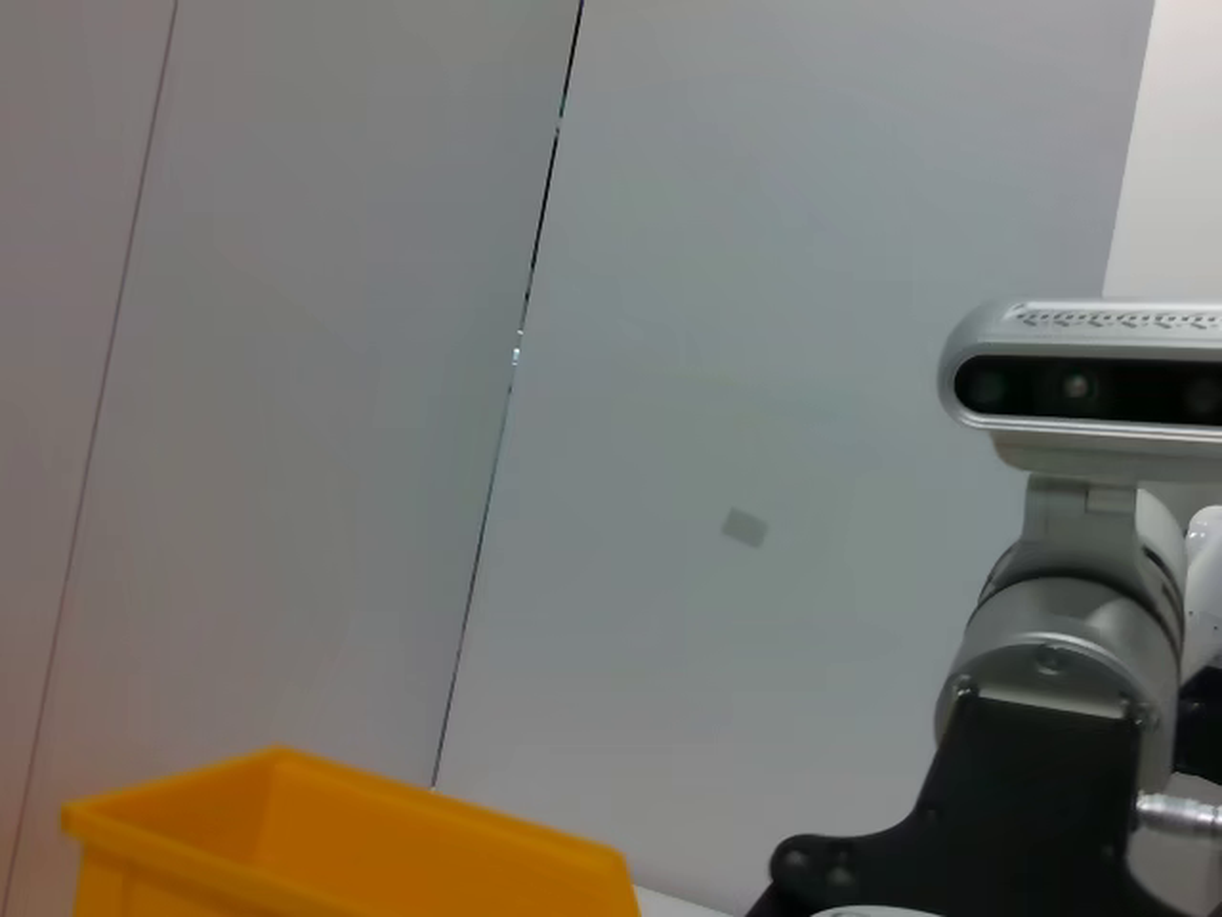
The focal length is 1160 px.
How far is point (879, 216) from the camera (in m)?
0.81
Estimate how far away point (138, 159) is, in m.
0.50
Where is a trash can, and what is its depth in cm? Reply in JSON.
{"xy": [346, 841], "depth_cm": 54.4}
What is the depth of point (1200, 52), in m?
2.33
